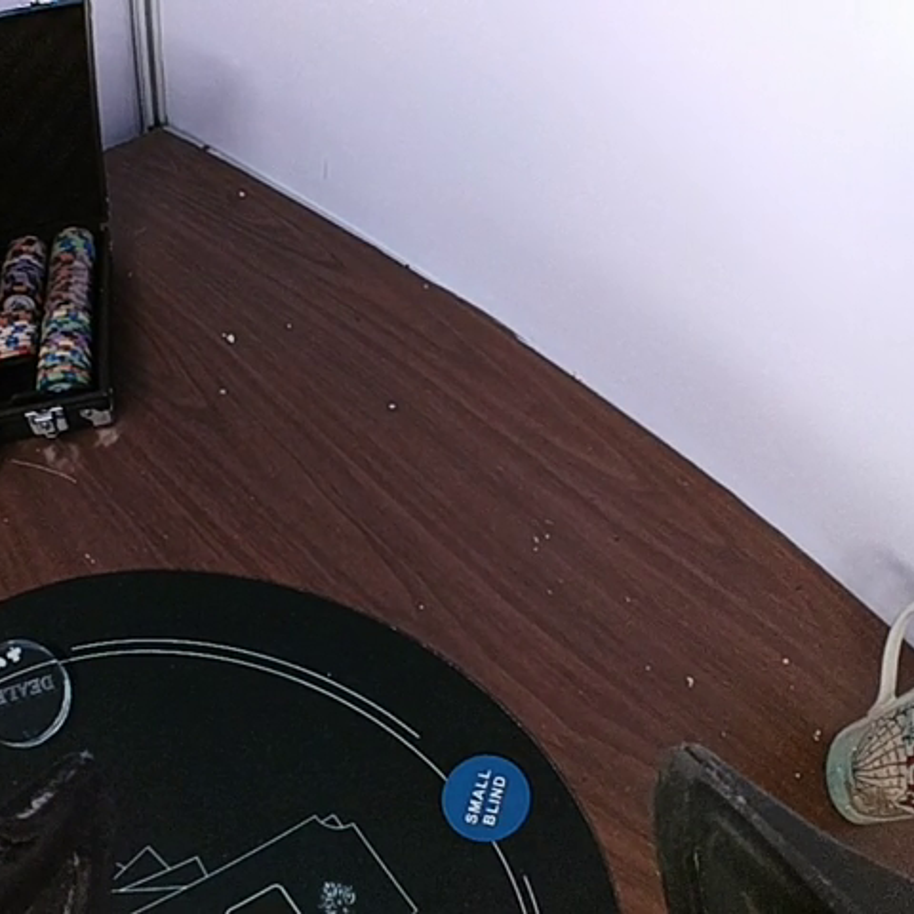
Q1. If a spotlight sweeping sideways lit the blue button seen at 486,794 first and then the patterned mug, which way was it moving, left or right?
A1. right

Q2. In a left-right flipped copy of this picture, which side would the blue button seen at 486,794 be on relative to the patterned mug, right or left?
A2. right

